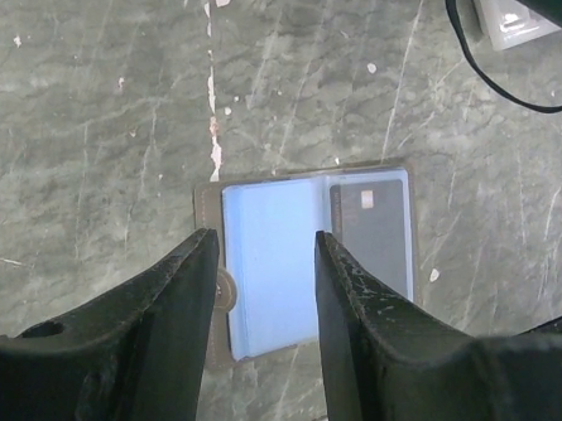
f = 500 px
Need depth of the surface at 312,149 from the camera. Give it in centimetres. 30.3
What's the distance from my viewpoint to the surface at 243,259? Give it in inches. 10.5
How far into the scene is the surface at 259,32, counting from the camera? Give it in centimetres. 27.7
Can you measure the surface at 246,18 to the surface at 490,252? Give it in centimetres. 27.4
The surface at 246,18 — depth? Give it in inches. 10.7
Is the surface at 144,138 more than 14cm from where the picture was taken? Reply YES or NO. YES
